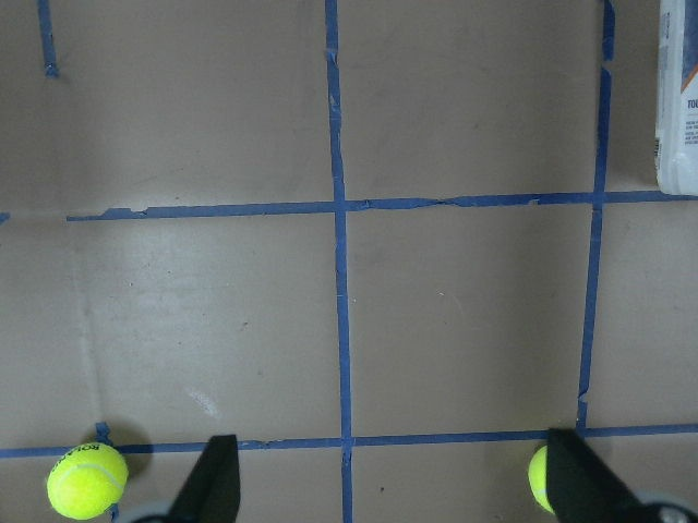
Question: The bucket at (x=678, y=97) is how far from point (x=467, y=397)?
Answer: 0.32 metres

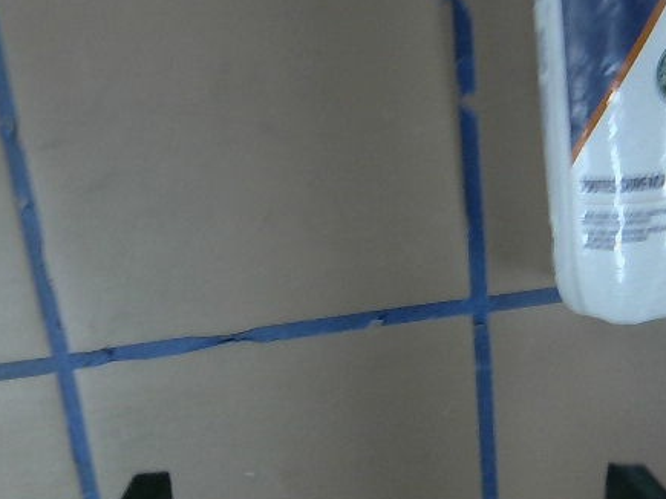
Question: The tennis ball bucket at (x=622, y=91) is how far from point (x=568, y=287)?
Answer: 0.10 metres

